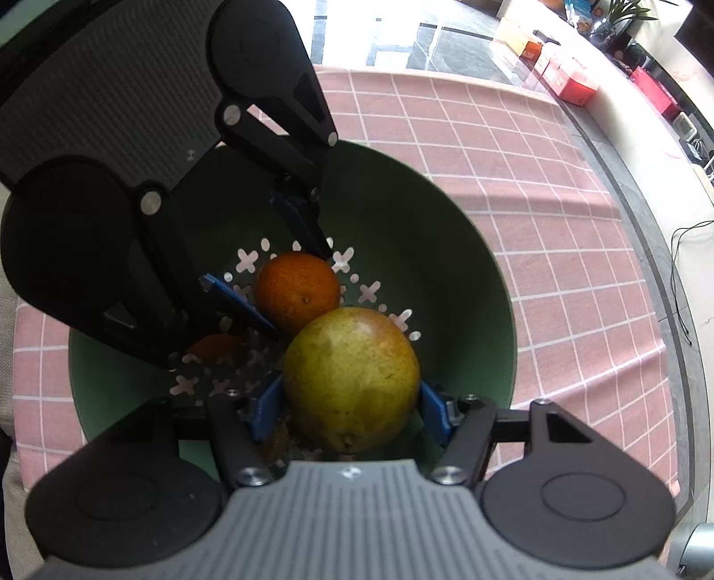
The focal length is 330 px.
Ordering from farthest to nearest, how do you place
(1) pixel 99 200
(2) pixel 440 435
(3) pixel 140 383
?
(3) pixel 140 383 > (2) pixel 440 435 > (1) pixel 99 200

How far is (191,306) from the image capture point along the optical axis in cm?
11.0

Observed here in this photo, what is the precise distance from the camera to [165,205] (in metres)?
0.09

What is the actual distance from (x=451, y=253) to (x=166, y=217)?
129 mm

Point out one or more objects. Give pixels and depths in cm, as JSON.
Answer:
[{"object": "pink checked cloth", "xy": [580, 250], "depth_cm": 26.5}, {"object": "green perforated bowl", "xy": [447, 267], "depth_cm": 16.8}, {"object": "orange", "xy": [297, 292], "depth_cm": 16.4}, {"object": "large yellow-green pear", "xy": [353, 374], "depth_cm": 11.2}]

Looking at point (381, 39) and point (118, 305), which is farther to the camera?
point (381, 39)

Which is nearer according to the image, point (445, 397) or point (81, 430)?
point (445, 397)

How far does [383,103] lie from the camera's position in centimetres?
29.3

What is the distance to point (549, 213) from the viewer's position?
0.27 metres

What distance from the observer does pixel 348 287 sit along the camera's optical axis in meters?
0.22

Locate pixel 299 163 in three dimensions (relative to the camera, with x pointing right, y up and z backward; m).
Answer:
(-0.023, 0.058, -0.131)

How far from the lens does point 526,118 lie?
329 millimetres

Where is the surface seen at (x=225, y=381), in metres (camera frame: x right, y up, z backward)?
(-0.077, -0.048, -0.188)

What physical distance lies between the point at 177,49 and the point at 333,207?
132 mm

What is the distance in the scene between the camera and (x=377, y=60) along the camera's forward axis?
3.333 ft

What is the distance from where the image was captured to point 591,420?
0.21 metres

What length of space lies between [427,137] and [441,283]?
182 mm

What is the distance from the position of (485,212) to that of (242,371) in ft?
0.73
